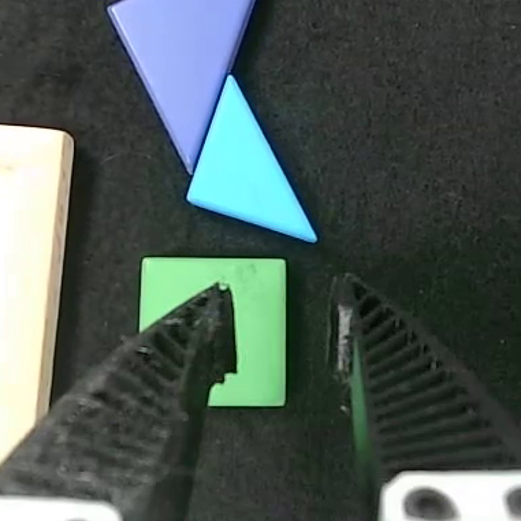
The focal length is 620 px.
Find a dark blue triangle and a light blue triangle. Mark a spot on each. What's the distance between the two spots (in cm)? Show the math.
Dark blue triangle: pixel (190, 33), depth ≈ 16.2 cm
Light blue triangle: pixel (248, 177), depth ≈ 15.9 cm
Offset in the image plane ≈ 4.1 cm
Depth offset = 16.2 − 15.9 = 0.3 cm
Straight-line distance = √(offset in the image plane² + depth offset²) = √(4.1² + 0.3²) = 4.1 cm
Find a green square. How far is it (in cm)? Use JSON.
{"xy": [260, 332], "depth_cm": 15.4}
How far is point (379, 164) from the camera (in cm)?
16.9
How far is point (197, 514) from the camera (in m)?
0.156
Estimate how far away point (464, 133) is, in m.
0.171
